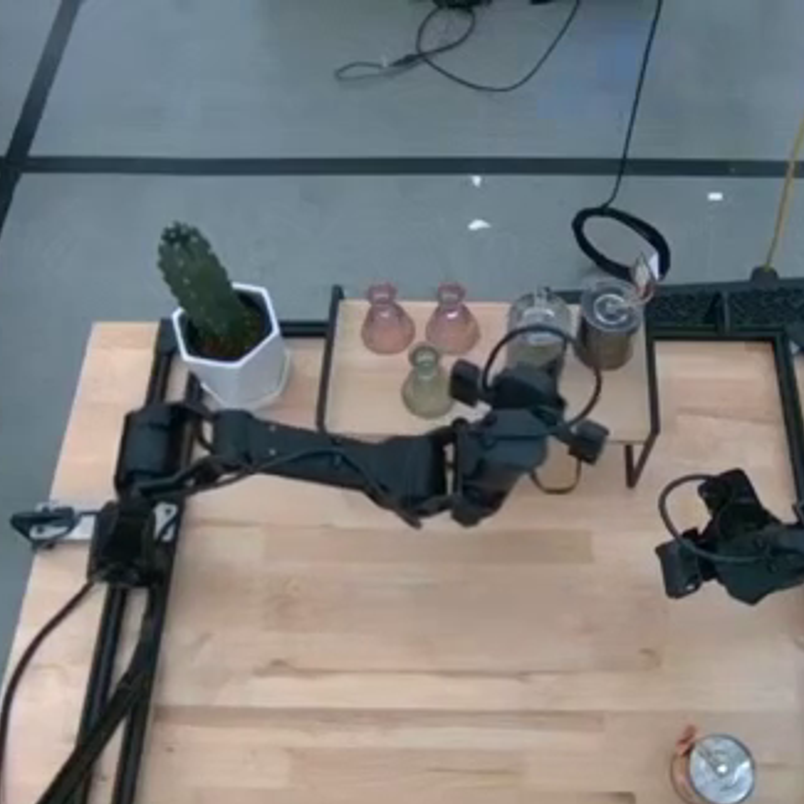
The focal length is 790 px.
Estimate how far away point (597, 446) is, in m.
0.82
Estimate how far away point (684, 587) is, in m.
0.77
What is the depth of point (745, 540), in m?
0.70
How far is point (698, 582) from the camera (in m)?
0.78
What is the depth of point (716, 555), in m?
0.81
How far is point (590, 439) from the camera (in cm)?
81.8
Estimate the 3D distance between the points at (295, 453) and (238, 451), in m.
0.05
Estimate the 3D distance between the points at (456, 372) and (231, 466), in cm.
26.1
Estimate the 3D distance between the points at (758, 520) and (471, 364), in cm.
33.8
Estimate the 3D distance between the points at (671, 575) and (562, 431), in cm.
18.6
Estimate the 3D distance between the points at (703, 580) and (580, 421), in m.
0.20
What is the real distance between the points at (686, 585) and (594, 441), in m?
0.17
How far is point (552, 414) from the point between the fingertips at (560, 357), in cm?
9.4
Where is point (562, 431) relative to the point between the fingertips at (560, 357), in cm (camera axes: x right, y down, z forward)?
-0.3, 8.5, -5.4
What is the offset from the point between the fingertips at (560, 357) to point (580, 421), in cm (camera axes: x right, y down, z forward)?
1.3, 7.5, -7.6
